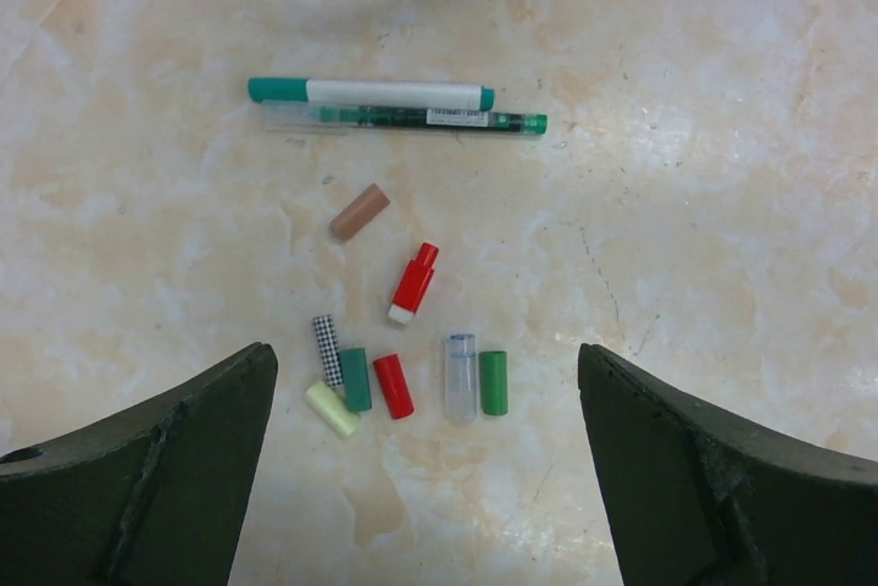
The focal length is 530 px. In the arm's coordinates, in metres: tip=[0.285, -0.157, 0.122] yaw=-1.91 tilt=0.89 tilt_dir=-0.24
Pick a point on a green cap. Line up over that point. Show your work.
Green cap: pixel (493, 359)
Spot straight below the gripper: (450, 336)
Error right in the picture ≈ 0.021 m
Error up in the picture ≈ -0.011 m
Picture right, in the arm's axes = (cos(yaw), sin(yaw)) = (cos(-1.91), sin(-1.91)) = (-0.333, -0.943)
Picture up, in the arm's axes = (-sin(yaw), cos(yaw)) = (0.943, -0.333)
Move = error right · picture right + error up · picture up = 0.021 · (-0.333, -0.943) + (-0.011) · (0.943, -0.333) = (-0.017, -0.016) m
Target = tip + move = (0.285, -0.157) + (-0.017, -0.016) = (0.268, -0.173) m
Length of the move = √((-0.017)² + (-0.016)²) = 0.023 m
Lined up before moving (within 0.02 m)? 0.023 ≥ 0.02, so no
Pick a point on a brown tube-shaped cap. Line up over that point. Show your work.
Brown tube-shaped cap: pixel (371, 202)
Spot straight below the gripper: (450, 336)
Error right in the picture ≈ -0.039 m
Error up in the picture ≈ 0.066 m
Picture right, in the arm's axes = (cos(yaw), sin(yaw)) = (cos(-1.91), sin(-1.91)) = (-0.333, -0.943)
Picture up, in the arm's axes = (-sin(yaw), cos(yaw)) = (0.943, -0.333)
Move = error right · picture right + error up · picture up = -0.039 · (-0.333, -0.943) + 0.066 · (0.943, -0.333) = (0.075, 0.015) m
Target = tip + move = (0.285, -0.157) + (0.075, 0.015) = (0.360, -0.142) m
Length of the move = √(0.075² + 0.015²) = 0.076 m
Lined up before moving (within 0.02 m)? 0.076 ≥ 0.02, so no
